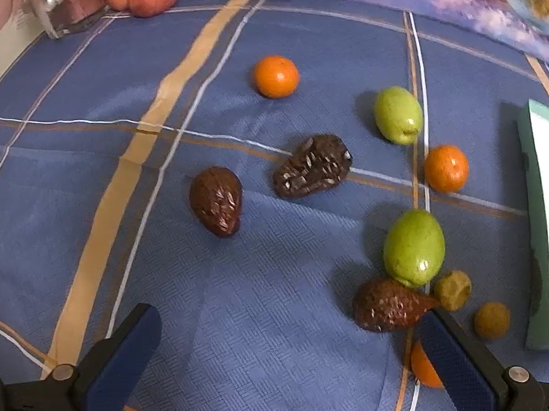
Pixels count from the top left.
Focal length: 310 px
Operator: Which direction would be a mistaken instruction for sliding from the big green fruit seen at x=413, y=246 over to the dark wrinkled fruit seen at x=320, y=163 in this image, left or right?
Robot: Right.
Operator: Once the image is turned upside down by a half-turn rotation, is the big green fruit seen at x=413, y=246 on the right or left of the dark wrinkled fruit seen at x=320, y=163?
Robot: Left.
